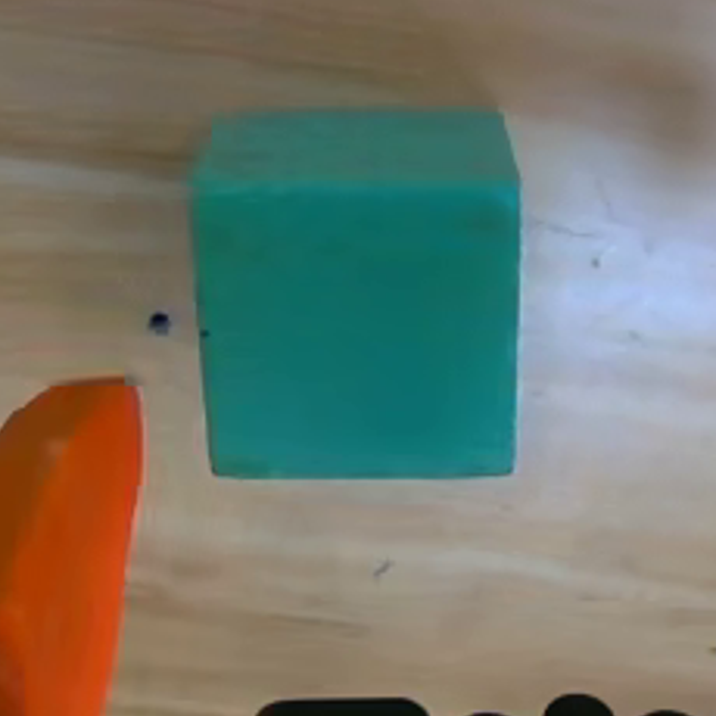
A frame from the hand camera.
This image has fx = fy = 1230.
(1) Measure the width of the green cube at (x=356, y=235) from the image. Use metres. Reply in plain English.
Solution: The physical width of the green cube at (x=356, y=235) comes out to 0.039 m.
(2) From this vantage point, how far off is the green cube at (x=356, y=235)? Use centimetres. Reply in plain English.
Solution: The camera sees the green cube at (x=356, y=235) at a depth of 14.8 cm.
